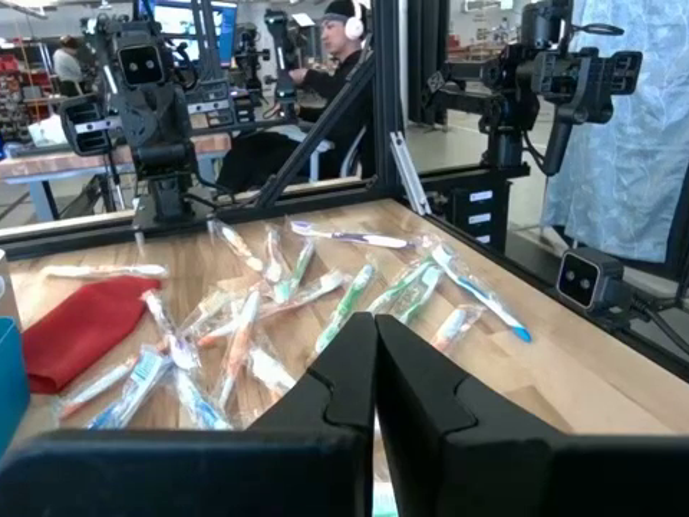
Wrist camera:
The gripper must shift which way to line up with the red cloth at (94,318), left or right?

Left

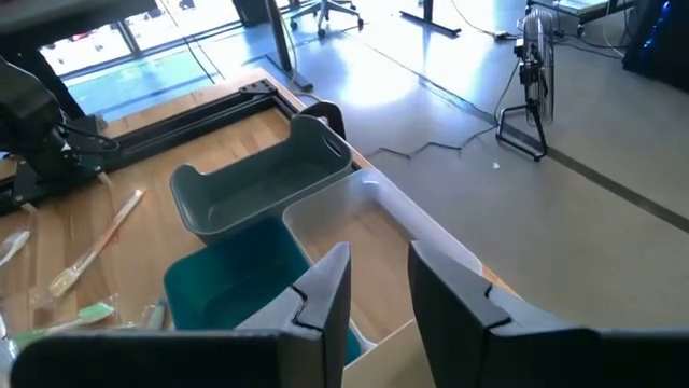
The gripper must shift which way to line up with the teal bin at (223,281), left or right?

Left

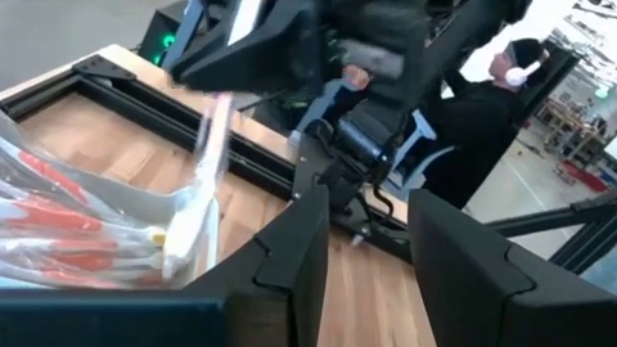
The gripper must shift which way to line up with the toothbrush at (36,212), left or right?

Left

